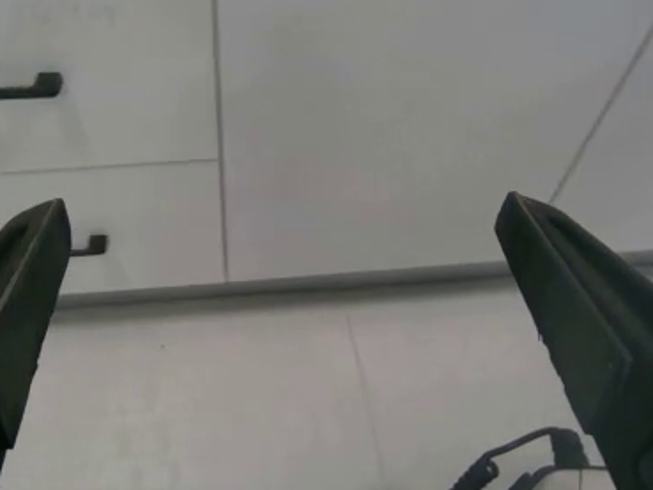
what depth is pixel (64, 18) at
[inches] 17.0 inches
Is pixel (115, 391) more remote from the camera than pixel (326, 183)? yes
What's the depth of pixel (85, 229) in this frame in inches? 24.3 inches
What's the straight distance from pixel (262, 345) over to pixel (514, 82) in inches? 18.2 inches
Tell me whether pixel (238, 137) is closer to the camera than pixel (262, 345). yes
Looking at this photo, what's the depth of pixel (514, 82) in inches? 23.2 inches
